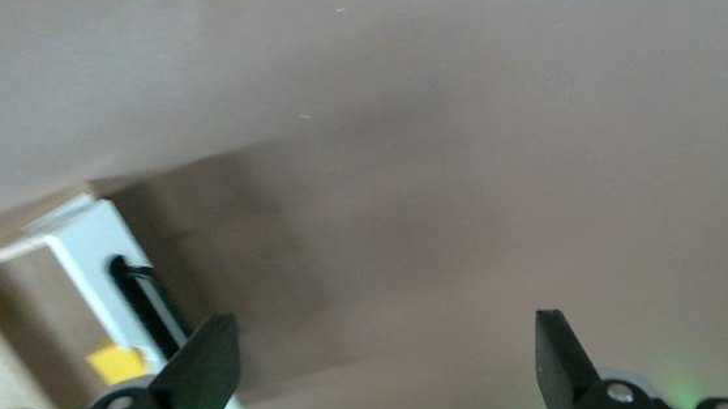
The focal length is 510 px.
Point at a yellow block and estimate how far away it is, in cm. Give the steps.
Pixel: (116, 361)
Edges: (108, 344), (125, 379)
Apparent size = √((125 − 108)² + (379 − 344)²) = 39 px
True size ≈ 4.3 cm
Distance from the camera = focal length × true size / apparent size = 510 × 4.3 / 39 = 56.2 cm
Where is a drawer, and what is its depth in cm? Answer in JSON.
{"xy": [65, 246], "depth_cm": 48.1}
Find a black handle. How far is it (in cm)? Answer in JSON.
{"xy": [151, 305], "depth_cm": 54.6}
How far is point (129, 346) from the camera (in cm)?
51.1
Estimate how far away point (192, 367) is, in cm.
11.9
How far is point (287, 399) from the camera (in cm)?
78.4
